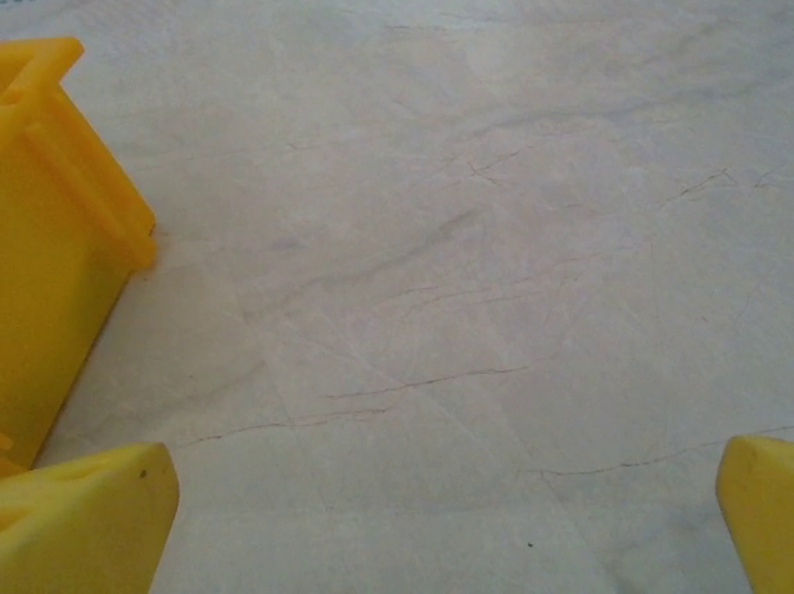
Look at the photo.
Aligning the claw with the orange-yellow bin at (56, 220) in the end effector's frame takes 12 centimetres left and 1 centimetre up.
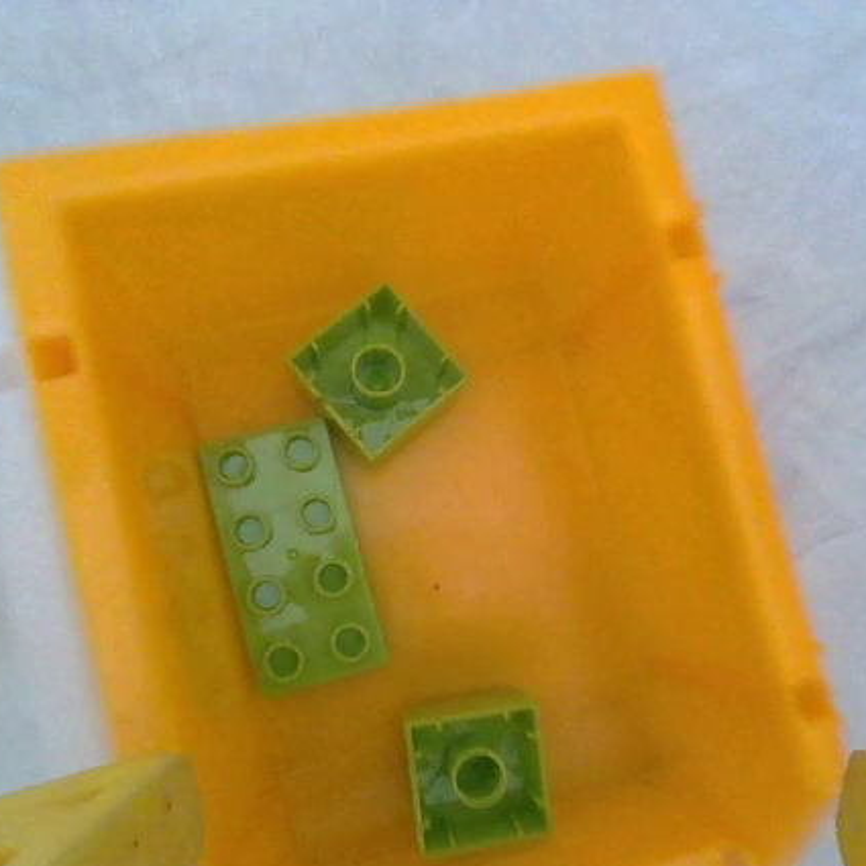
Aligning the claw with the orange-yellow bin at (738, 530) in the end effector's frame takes 4 centimetres right and 0 centimetres up.
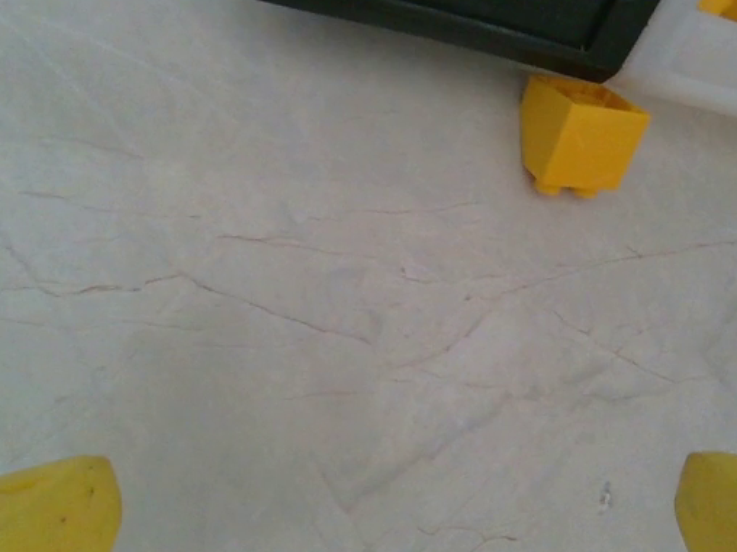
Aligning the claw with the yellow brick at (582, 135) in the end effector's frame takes 6 centimetres right and 3 centimetres up.
